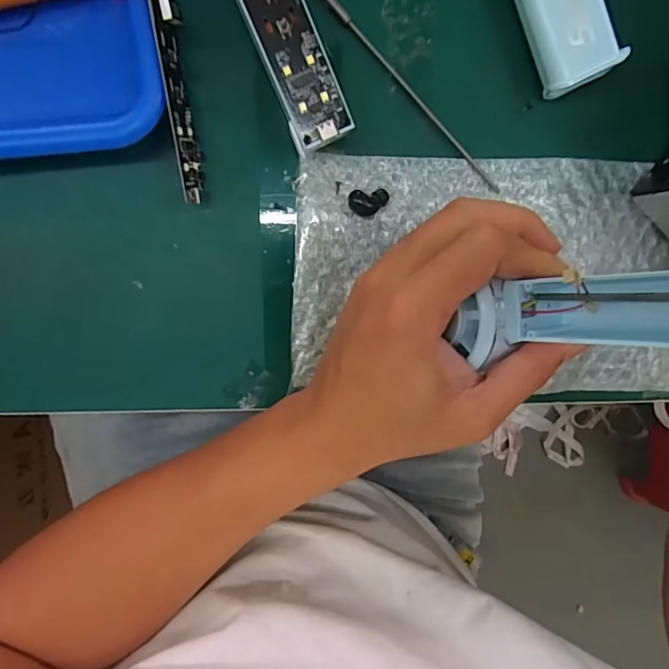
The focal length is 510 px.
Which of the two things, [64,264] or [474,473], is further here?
[474,473]

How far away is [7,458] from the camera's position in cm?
72.8

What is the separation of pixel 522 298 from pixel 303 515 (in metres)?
0.20

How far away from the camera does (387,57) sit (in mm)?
260

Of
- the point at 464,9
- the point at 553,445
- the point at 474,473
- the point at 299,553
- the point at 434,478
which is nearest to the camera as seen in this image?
the point at 464,9

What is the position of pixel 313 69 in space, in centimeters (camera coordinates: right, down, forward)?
(-0.9, -11.7, 22.8)

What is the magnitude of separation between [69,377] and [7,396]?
33 millimetres

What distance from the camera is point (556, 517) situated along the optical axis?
3.672 feet

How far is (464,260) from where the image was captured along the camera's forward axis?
0.642ft

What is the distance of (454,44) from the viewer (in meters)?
0.26

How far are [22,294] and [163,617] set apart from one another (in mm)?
186

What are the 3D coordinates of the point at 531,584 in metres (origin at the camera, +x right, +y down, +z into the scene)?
(0.434, 0.548, 1.119)

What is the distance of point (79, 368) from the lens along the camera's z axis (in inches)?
10.78

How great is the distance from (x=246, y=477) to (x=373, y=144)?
0.18 metres

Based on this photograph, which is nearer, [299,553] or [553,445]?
[299,553]

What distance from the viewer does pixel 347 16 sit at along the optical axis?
0.25m

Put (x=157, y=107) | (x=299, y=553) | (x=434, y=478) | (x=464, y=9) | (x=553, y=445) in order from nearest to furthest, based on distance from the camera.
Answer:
(x=157, y=107)
(x=464, y=9)
(x=299, y=553)
(x=434, y=478)
(x=553, y=445)

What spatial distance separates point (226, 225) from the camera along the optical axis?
0.27m

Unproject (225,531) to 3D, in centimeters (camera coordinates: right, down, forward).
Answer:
(-5.4, 9.8, 25.3)

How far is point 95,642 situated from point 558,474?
1.05 metres

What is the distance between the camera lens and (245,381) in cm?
28.0

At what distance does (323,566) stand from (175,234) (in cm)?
20.6

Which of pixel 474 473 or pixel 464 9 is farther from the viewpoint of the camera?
pixel 474 473
